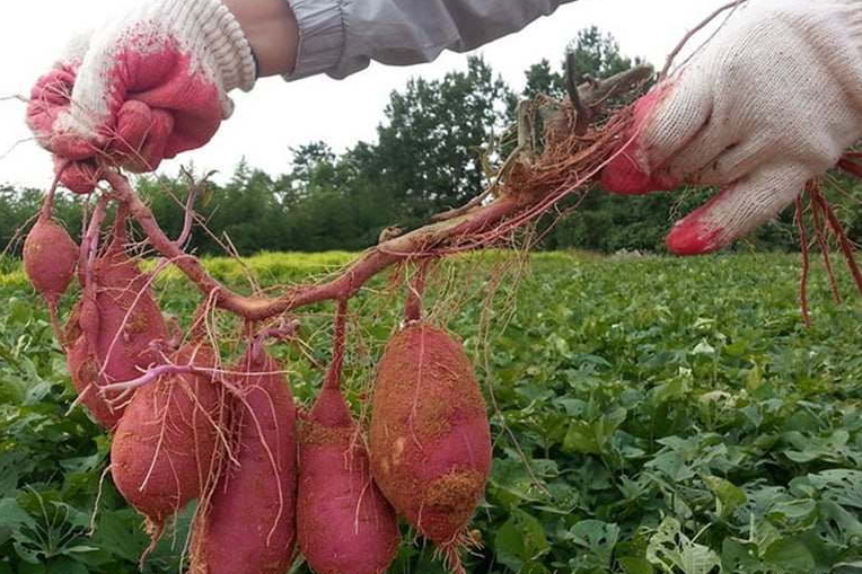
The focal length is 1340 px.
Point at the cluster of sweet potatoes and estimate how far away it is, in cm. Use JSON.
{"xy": [266, 439], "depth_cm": 81.7}
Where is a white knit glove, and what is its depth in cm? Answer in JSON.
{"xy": [142, 85], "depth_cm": 82.5}
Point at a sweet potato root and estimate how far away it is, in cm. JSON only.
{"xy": [344, 512], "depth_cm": 79.6}
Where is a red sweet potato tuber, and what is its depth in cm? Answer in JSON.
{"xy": [246, 506], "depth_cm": 80.9}
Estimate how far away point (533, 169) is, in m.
0.774
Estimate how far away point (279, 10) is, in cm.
86.3
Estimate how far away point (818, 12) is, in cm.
80.1
